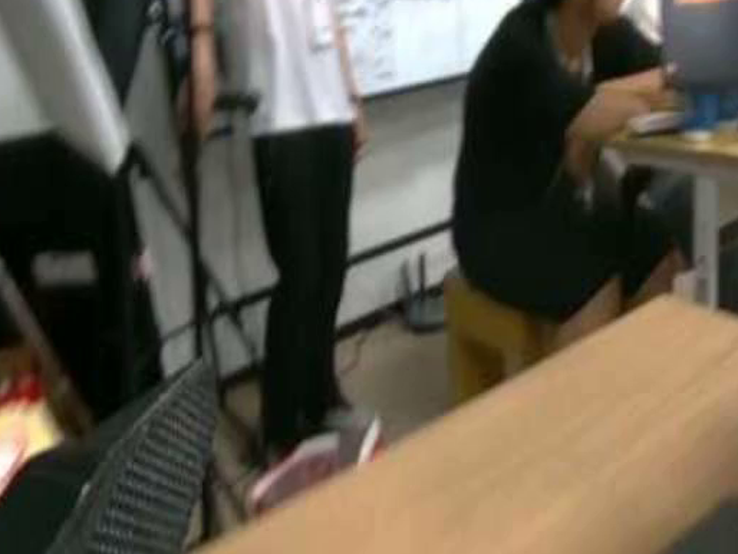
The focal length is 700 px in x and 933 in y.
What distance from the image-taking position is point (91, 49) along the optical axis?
0.989 m

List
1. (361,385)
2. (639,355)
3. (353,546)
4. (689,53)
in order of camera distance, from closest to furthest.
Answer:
(353,546) → (639,355) → (689,53) → (361,385)

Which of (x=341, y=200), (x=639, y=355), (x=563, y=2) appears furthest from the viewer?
(x=341, y=200)

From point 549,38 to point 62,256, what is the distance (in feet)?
5.459

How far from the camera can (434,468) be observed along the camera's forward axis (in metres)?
0.600

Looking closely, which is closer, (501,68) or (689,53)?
(689,53)

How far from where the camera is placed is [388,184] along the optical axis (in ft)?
9.557

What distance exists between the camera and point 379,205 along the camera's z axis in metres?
2.914

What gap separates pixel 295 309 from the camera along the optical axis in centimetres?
208.4

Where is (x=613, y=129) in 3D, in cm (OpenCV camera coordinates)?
(57.3, -25.8, 157.8)

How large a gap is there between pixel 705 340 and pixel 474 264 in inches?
47.60

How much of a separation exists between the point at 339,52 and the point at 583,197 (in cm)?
83.1

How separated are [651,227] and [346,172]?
0.894m

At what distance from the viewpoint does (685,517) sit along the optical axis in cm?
48.0

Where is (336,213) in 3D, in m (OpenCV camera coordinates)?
(-0.090, -0.141, 2.098)

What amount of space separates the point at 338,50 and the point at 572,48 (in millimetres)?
736

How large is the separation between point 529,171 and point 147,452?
5.633 feet

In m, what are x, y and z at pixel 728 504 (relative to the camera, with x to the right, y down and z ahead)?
(0.264, 0.126, 0.482)

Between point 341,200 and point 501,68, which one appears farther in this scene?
point 341,200

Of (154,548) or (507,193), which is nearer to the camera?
(154,548)

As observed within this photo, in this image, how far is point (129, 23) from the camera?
1.038m

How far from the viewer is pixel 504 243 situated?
182.6 centimetres

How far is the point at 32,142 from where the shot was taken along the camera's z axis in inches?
97.67
